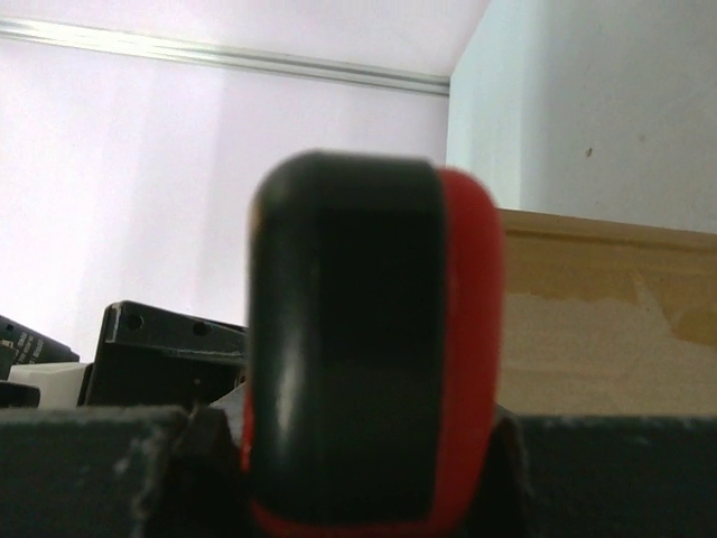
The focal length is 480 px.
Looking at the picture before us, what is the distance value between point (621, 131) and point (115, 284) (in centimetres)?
83.4

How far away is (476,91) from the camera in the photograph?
0.76 metres

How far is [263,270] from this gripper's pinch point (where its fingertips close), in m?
0.10

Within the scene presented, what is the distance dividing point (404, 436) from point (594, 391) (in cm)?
16.0

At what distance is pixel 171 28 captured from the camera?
892mm

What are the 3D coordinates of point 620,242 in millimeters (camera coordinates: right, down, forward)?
(110, -11, 201)

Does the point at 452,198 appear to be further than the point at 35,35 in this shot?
No

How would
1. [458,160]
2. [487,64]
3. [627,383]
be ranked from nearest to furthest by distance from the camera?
1. [627,383]
2. [487,64]
3. [458,160]

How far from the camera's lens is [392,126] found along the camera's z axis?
0.98 metres

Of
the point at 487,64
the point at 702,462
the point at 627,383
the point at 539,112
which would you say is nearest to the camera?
the point at 702,462

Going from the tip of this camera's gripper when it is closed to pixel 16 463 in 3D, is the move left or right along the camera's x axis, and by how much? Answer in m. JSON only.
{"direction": "left", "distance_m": 0.023}

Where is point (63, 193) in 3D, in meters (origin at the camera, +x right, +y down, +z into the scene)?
(-0.550, -0.141, 0.890)

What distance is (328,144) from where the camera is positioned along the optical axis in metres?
0.96

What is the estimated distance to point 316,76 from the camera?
971 mm

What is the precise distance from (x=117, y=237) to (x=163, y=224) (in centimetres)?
8.5

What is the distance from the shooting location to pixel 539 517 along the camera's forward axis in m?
0.04

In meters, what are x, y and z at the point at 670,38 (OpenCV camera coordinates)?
(0.211, -0.156, 0.323)

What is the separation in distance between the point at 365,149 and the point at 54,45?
0.64m

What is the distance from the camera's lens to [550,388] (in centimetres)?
17.8

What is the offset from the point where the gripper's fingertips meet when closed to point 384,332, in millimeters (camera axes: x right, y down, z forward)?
(3, -12, -102)

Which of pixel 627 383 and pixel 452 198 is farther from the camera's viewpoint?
pixel 627 383

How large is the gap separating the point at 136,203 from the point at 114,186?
2.03 inches

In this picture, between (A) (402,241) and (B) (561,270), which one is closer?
(A) (402,241)

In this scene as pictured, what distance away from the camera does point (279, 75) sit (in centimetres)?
97.0

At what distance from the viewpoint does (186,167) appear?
92.3 centimetres

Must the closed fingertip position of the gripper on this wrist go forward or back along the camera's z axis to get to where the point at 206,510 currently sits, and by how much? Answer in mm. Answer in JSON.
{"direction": "back", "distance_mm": 99}

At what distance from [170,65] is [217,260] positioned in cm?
40.3
